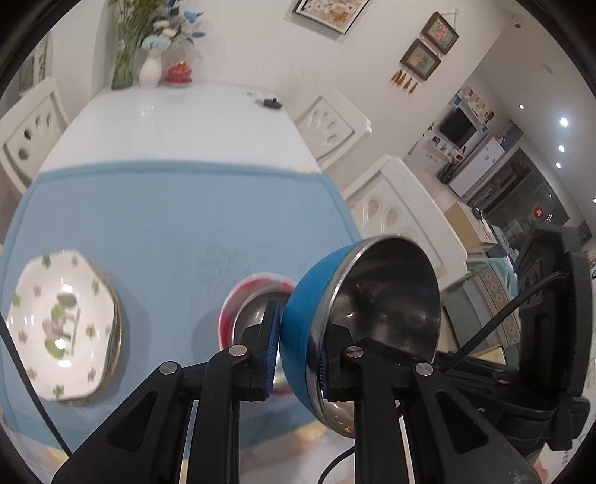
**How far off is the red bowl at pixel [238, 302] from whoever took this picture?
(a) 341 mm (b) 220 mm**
b

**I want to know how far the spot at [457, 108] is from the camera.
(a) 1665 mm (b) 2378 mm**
b

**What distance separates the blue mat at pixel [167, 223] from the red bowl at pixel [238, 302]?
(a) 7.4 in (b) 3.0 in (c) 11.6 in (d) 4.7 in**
a

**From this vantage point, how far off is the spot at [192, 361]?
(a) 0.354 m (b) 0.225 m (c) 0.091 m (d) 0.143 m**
b

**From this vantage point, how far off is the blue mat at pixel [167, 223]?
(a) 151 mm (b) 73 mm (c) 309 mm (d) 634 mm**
c

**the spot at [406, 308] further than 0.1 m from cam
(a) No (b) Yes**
b

